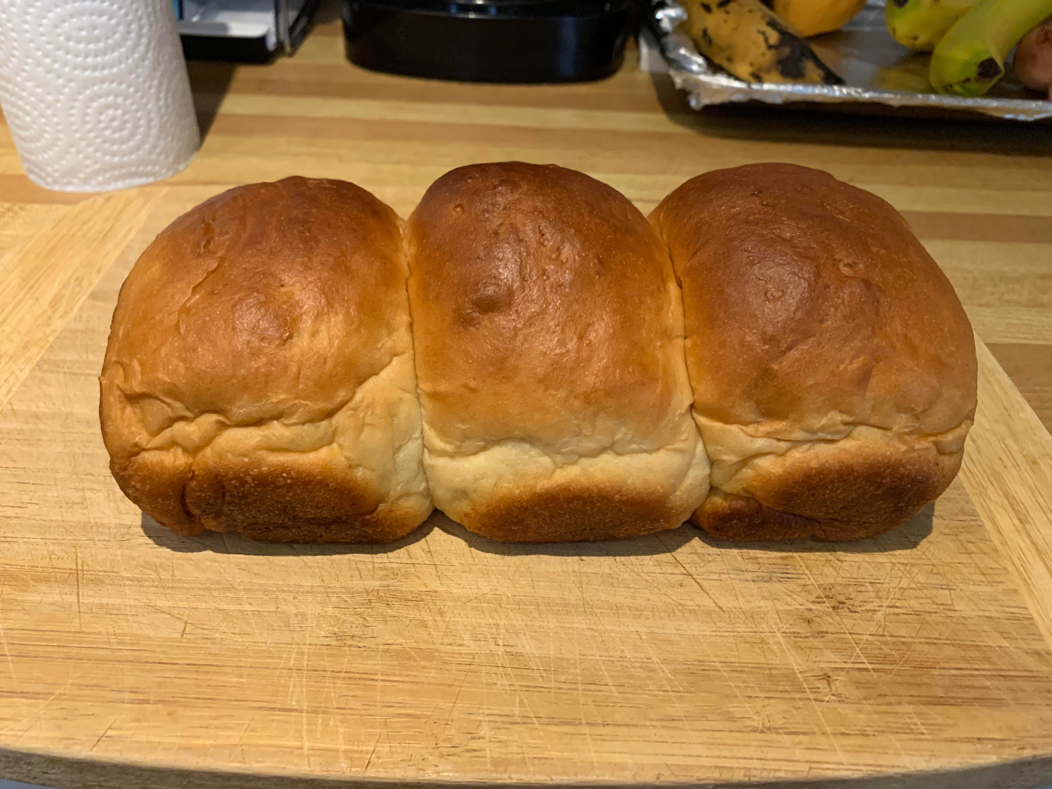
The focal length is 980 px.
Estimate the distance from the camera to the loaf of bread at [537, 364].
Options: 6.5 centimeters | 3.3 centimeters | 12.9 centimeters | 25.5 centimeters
25.5 centimeters
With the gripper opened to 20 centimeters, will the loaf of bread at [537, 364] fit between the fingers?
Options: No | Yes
Yes
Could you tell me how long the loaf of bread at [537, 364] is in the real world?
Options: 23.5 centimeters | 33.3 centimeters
23.5 centimeters
